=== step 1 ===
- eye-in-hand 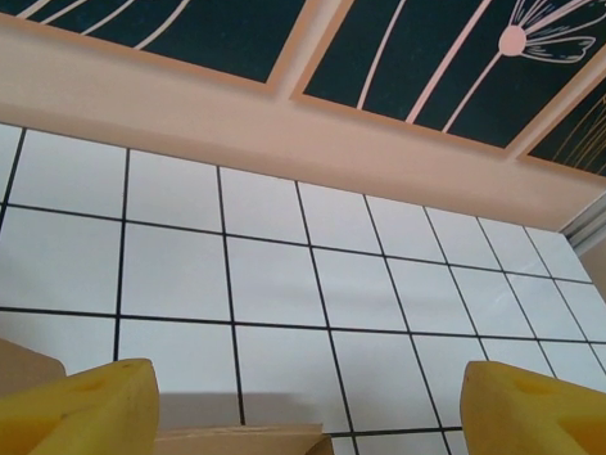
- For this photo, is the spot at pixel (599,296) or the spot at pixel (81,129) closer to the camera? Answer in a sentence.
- The closer one is the spot at pixel (81,129).
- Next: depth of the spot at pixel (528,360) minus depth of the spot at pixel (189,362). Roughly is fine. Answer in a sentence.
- It's 7 in deeper.
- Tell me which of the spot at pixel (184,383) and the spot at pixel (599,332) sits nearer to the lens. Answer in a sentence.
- The spot at pixel (184,383) is closer.
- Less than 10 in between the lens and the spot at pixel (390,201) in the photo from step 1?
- no
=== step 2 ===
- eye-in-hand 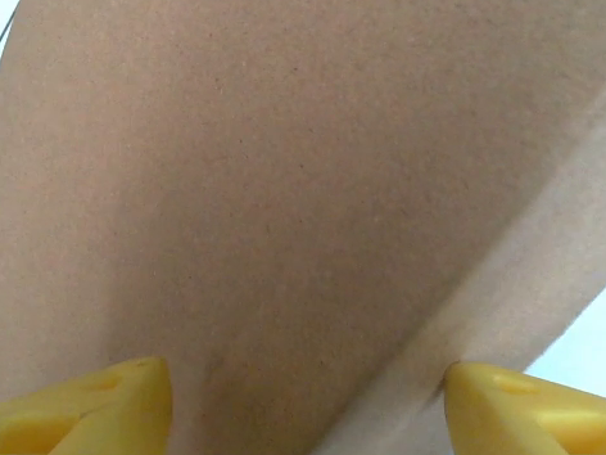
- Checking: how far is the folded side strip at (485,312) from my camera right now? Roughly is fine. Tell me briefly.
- Looks like 3 in.
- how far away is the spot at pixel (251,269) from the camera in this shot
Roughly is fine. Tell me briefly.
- About 4 in.
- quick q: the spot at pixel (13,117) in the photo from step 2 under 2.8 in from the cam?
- no
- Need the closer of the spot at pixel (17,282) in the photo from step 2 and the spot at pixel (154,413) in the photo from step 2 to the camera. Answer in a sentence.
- The spot at pixel (154,413) in the photo from step 2 is the nearer one.
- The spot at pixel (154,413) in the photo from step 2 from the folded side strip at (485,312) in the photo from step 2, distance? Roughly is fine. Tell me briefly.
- Close to 2 in.
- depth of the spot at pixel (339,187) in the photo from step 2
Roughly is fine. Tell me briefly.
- Close to 3 in.
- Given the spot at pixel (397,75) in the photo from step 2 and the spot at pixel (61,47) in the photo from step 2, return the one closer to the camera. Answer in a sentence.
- The spot at pixel (397,75) in the photo from step 2 sits closer.
